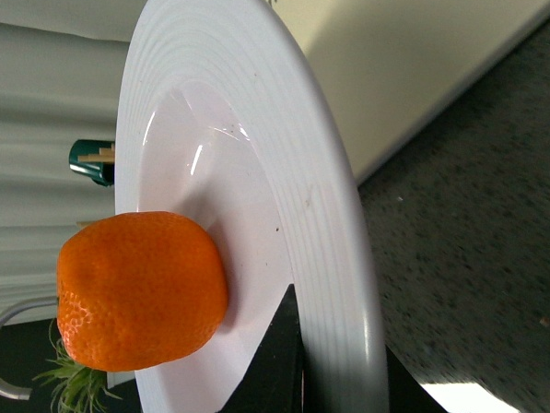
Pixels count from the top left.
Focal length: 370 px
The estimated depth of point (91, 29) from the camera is 39.3 centimeters.
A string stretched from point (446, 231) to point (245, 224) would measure 8.5 centimeters.
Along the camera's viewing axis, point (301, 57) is 6.8 centimeters out.
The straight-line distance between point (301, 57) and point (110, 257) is 10.7 centimeters.
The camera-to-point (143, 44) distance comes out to 15.3 centimeters.
